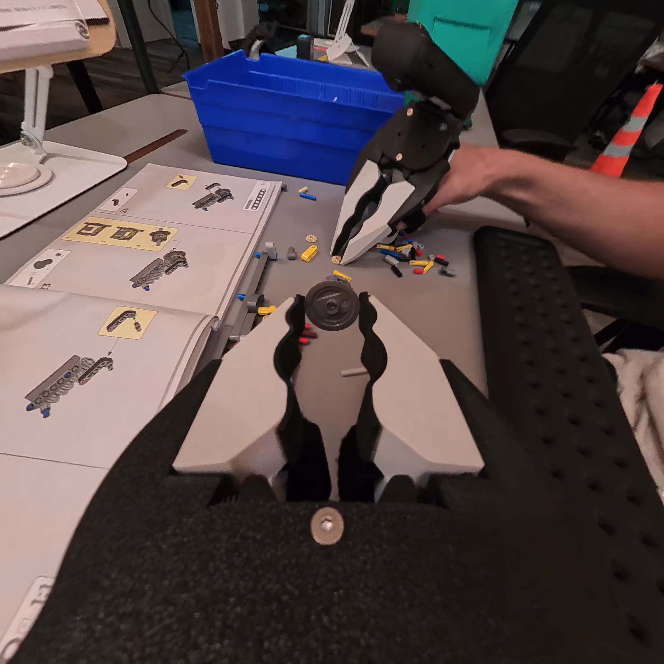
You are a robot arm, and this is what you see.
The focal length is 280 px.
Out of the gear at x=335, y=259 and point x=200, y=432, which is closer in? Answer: point x=200, y=432
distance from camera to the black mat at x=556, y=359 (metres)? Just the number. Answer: 0.232
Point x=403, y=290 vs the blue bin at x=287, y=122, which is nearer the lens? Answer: point x=403, y=290
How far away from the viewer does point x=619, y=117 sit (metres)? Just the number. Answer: 3.243
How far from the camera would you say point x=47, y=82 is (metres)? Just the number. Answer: 0.311
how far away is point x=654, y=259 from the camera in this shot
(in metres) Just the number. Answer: 0.293
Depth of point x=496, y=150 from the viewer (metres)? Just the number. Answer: 0.286
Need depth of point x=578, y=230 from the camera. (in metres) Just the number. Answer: 0.303
